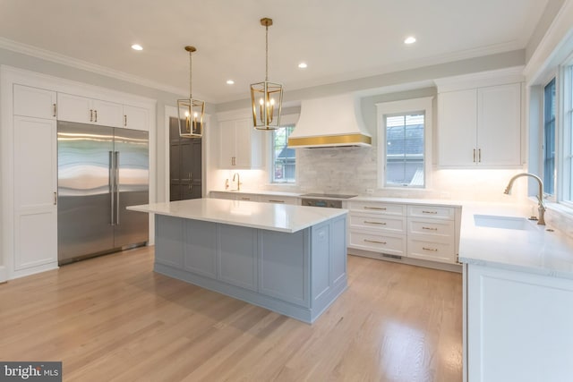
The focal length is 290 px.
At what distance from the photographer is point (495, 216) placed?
2666 mm

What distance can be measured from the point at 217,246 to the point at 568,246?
2.76 metres

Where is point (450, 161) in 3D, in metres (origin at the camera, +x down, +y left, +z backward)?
(-0.39, -2.17, -3.83)

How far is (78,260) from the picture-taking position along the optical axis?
414 centimetres

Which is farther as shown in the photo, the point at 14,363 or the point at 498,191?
the point at 498,191

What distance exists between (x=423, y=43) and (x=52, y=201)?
16.6ft

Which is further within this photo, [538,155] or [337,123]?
[337,123]

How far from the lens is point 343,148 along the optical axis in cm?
495

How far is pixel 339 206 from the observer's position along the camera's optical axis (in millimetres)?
4402

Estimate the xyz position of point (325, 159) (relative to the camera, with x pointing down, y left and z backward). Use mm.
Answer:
(-553, -687, -5129)

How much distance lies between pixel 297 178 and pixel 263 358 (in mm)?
3693

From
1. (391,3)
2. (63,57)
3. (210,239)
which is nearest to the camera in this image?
(391,3)

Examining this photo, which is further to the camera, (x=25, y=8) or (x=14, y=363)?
(x=25, y=8)

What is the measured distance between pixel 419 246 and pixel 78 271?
4.47m

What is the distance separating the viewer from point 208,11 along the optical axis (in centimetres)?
273

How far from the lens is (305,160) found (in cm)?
534

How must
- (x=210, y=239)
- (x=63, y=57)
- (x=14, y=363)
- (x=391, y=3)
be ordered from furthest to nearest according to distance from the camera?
(x=63, y=57) → (x=210, y=239) → (x=391, y=3) → (x=14, y=363)

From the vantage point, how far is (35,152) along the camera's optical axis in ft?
12.0

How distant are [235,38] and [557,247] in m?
3.34

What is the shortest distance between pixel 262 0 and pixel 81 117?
3124 millimetres

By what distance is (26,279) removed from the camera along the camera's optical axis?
3.49 metres

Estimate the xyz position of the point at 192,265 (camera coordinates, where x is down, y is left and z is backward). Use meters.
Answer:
(0.86, 1.09, -3.36)

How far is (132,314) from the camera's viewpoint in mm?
2646
